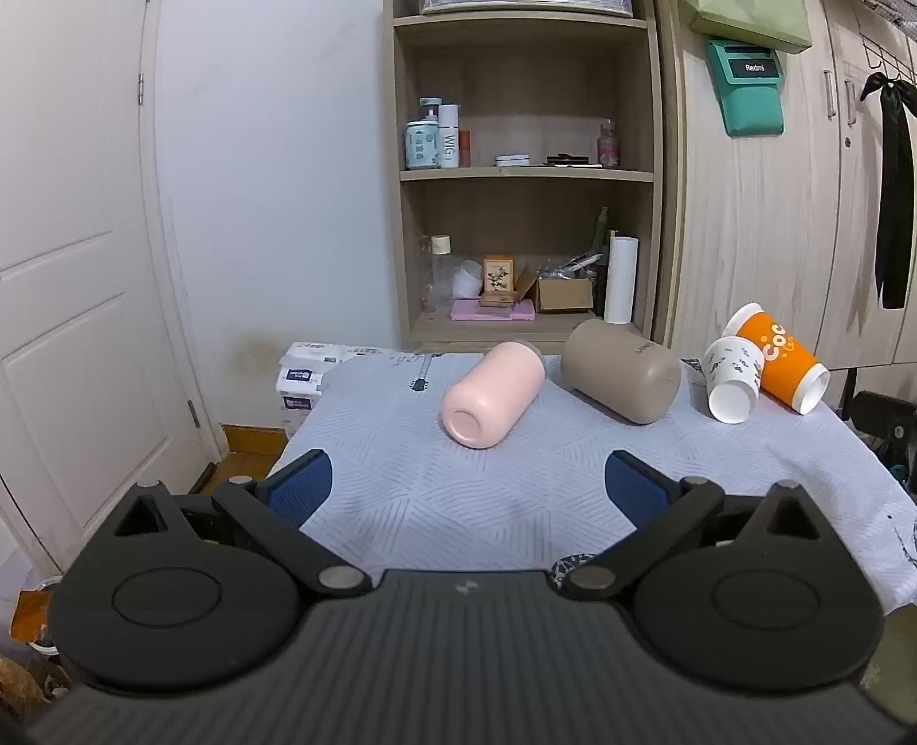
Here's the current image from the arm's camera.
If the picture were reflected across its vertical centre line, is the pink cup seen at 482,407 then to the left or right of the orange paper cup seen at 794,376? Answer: right
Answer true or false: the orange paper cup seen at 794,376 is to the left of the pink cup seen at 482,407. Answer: false
